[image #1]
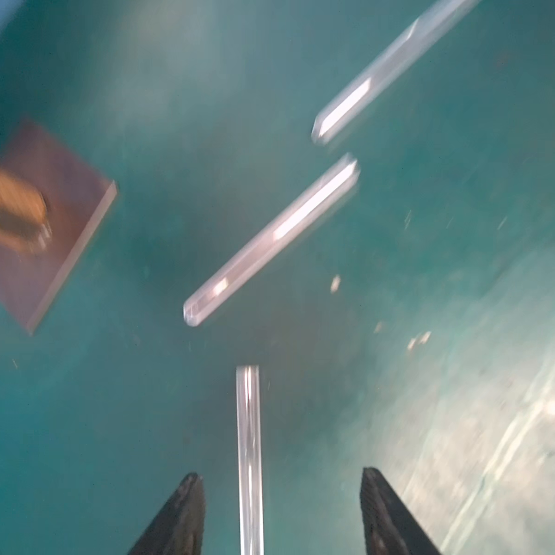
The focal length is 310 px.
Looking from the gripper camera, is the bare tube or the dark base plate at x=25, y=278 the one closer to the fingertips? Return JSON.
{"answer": "bare tube"}
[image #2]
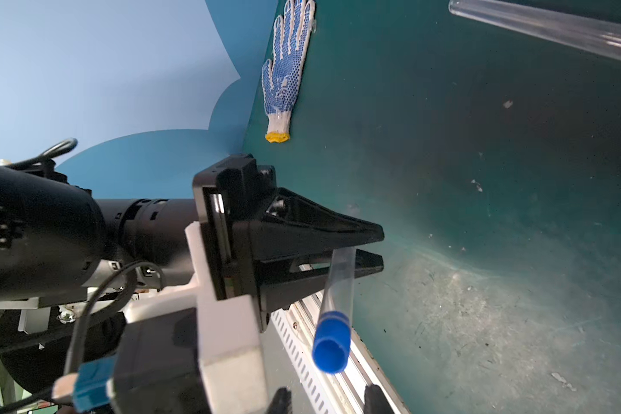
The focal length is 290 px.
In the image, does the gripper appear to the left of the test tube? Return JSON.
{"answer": true}
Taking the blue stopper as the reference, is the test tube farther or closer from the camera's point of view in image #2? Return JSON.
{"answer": "farther"}
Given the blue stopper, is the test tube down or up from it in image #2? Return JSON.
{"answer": "up"}
